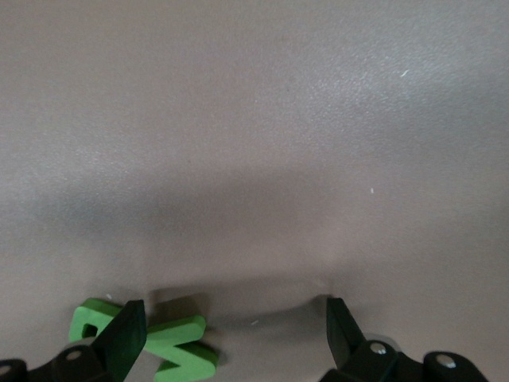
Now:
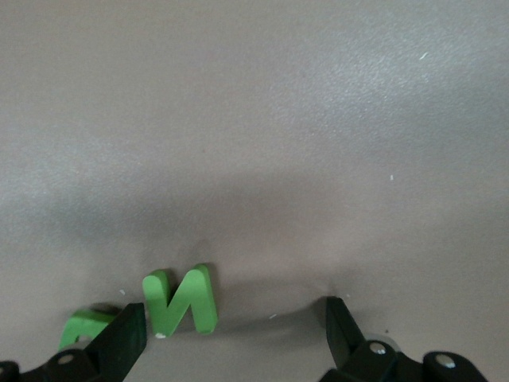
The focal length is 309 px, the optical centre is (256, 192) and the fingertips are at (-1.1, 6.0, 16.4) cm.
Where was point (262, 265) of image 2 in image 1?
[261, 263]
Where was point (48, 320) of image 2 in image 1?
[56, 311]
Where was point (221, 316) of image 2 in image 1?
[221, 311]
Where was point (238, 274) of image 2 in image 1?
[237, 271]
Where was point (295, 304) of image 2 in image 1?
[294, 301]
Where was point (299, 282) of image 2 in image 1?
[298, 280]
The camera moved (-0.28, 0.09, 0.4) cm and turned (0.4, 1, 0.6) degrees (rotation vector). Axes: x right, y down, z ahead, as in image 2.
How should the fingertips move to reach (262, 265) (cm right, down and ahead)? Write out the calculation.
Same point in image 1: (261, 263)
Lens distortion: small
Corrected for the turn = (261, 263) rotated by (-0.4, -1, -0.6) degrees = (256, 265)
Disparity in x = 256 - 262 = -6 px, too small to triangulate
Depth by eye: about 14.5 cm
Right of the camera = (x - centre x) * depth / focal length = (262 - 256) * 14.5 / 309 = 0.3 cm
Down from the camera = (y - centre y) * depth / focal length = (265 - 192) * 14.5 / 309 = 3.4 cm
Offset = (right, down, depth) - fingertips = (0.3, 3.4, 14.5) - (-1.1, 6.0, 16.4) = (1.4, -2.6, -1.9) cm
Between the fingers? no
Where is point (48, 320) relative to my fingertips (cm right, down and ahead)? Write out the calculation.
Same point in image 1: (56, 311)
Lens distortion: small
Corrected for the turn = (56, 311) rotated by (-0.4, -1, -0.6) degrees = (49, 317)
Disparity in y = 317 - 320 = -3 px, too small to triangulate
Depth by eye: about 15.4 cm
Right of the camera: about -10.5 cm
Down from the camera: about 6.5 cm
Offset = (right, down, depth) - fingertips = (-10.5, 6.5, 15.4) - (-1.1, 6.0, 16.4) = (-9.4, 0.5, -1.0) cm
Between the fingers? no
